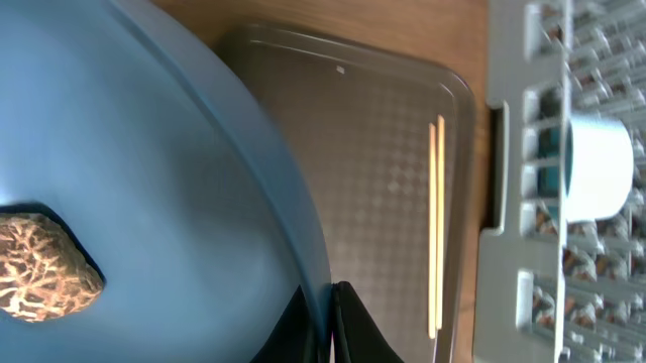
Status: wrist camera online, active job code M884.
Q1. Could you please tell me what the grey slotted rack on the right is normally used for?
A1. Drying dishes

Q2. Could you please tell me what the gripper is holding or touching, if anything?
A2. The gripper is holding the rim of a large blue-grey dish.

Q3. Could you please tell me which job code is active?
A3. M884

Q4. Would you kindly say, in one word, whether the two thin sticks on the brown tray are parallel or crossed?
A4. Parallel

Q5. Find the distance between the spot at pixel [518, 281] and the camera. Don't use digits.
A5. thirty-three centimetres

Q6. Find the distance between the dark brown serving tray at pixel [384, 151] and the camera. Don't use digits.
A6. thirty-six centimetres

